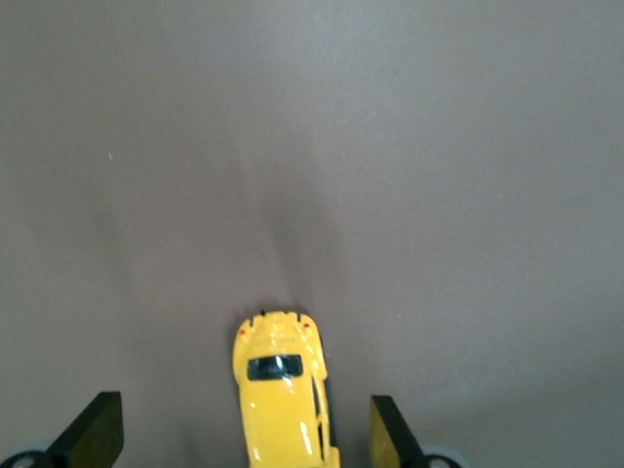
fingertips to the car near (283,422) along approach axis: 2.6 cm
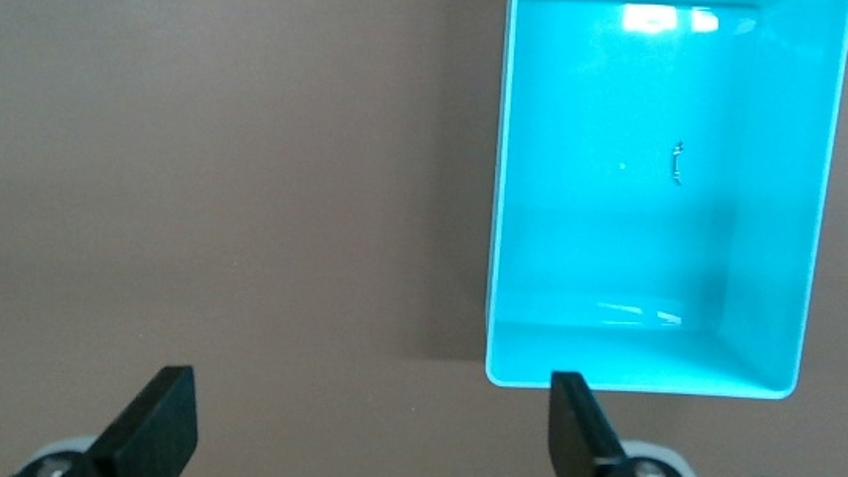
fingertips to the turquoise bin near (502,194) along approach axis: 28.2 cm
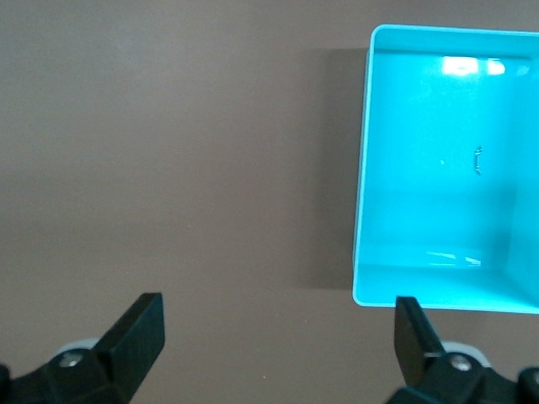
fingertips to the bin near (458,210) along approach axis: 37.7 cm
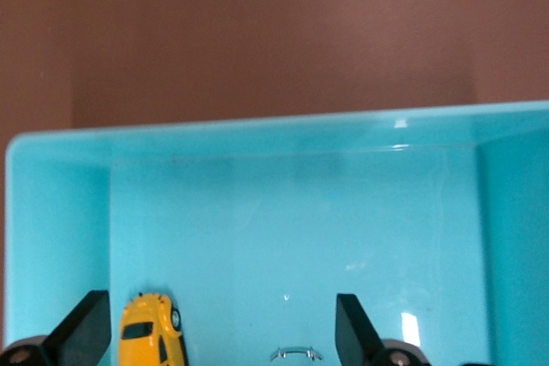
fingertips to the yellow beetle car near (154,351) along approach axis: 10.8 cm
